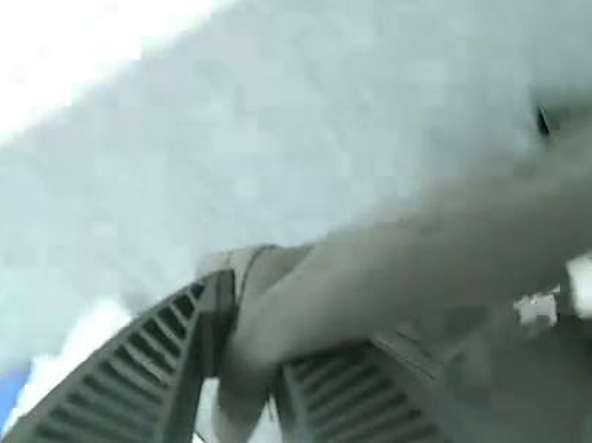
### Given the spot at pixel [405, 109] and the spot at pixel [326, 327], return the one farther from the camera.
I'd go with the spot at pixel [405, 109].

### What's the z-distance of the spot at pixel [12, 267] from the camera? No need to be exact.
Roughly 47 centimetres from the viewpoint.

### In this picture, how far from the camera is the spot at pixel [233, 128]? No need to be exact.
It's about 43 centimetres away.

### Tell me if the spot at pixel [486, 64] is nearer to the camera than 92 centimetres. Return a boolean.
True

